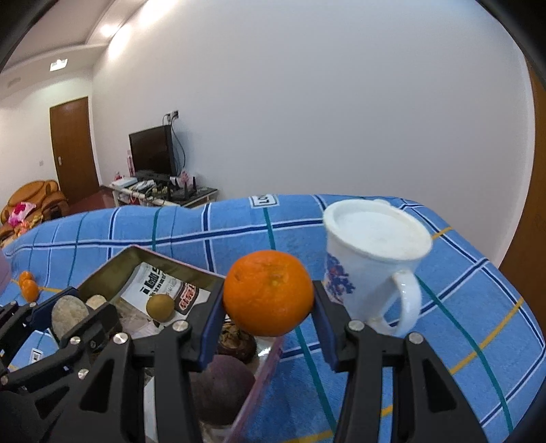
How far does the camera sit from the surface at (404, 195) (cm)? About 88.2 centimeters from the camera.
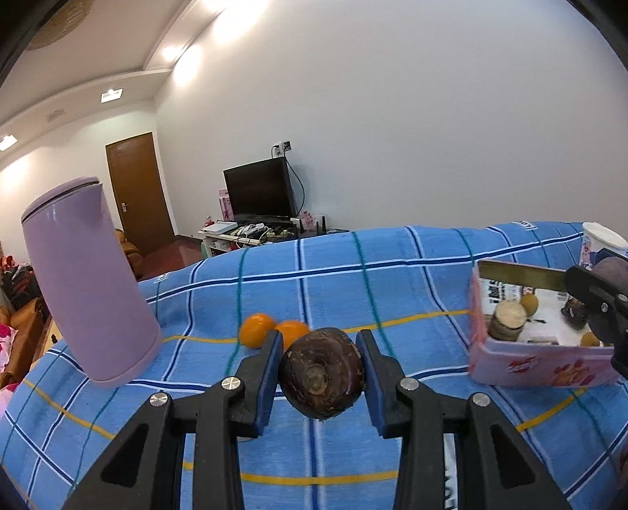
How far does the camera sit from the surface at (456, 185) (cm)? About 108.9 centimeters from the camera.
